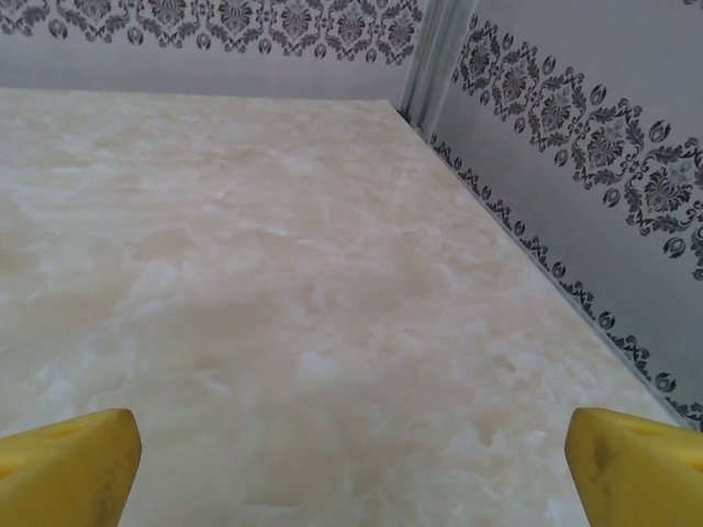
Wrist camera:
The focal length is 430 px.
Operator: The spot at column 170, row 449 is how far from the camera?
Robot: 18 centimetres
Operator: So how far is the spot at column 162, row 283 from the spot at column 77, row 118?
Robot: 21 centimetres
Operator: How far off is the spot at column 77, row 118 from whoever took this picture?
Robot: 35 centimetres
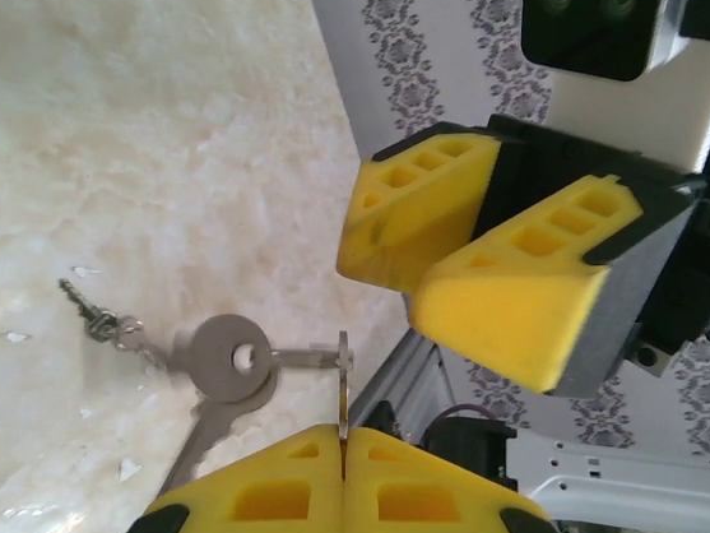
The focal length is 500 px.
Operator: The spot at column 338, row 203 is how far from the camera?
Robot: 58 centimetres
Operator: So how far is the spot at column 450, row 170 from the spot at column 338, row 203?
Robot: 44 centimetres
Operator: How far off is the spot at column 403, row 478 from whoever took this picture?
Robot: 7 centimetres
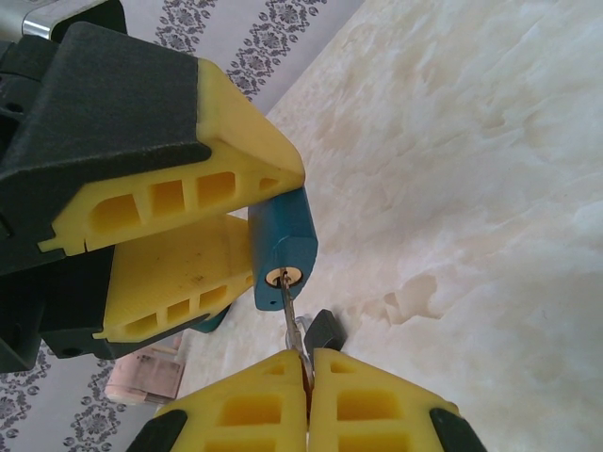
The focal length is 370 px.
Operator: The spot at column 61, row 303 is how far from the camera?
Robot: 11 centimetres
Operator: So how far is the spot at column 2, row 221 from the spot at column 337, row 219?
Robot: 27 centimetres
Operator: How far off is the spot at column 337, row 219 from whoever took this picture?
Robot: 32 centimetres
